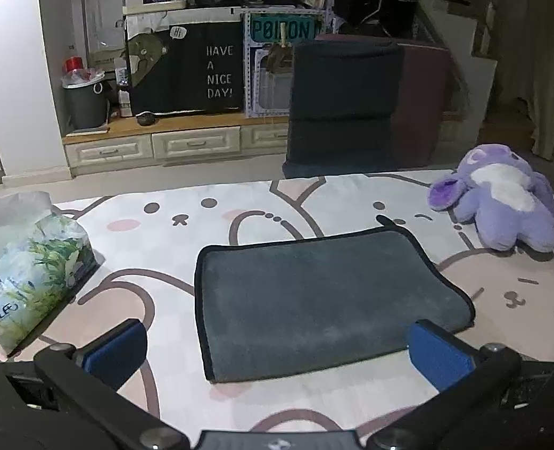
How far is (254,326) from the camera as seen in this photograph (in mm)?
405

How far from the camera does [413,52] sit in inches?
70.28

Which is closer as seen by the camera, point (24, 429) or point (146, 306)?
point (24, 429)

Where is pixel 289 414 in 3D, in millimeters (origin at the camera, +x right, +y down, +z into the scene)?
(11, 177, 344)

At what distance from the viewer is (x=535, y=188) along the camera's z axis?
1.937ft

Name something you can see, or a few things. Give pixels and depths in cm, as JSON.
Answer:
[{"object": "tissue pack", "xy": [24, 268], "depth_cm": 37.4}, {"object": "table", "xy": [183, 225], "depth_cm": 56.2}]

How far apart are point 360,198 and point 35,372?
0.593 meters

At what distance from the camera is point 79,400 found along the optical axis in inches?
2.74

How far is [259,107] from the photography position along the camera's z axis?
212.5cm

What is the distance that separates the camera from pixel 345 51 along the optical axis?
3.797 feet

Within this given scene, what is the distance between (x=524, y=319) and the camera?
43.5 cm

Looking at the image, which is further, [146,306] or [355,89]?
[355,89]

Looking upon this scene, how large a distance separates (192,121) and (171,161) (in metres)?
0.262

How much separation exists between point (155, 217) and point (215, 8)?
1.658 meters

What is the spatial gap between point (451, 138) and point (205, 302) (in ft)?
8.138

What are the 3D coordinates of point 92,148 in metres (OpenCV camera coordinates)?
(-1.034, -0.433, 2.033)

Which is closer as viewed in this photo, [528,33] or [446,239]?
[446,239]

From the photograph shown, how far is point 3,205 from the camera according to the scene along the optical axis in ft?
1.223
